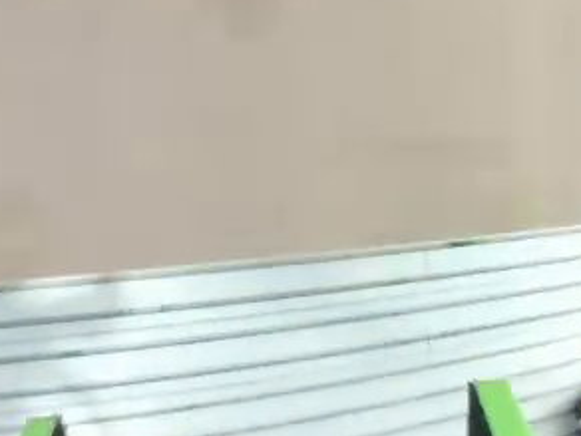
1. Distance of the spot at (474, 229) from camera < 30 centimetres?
No.
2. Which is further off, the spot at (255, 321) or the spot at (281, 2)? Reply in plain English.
I think the spot at (255, 321).
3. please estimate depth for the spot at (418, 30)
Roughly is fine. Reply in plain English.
I'd estimate 54 centimetres.
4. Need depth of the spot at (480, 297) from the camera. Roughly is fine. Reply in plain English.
73 centimetres.
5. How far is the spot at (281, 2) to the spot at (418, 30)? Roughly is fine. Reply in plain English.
Close to 11 centimetres.
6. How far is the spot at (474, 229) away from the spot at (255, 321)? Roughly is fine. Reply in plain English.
~21 centimetres
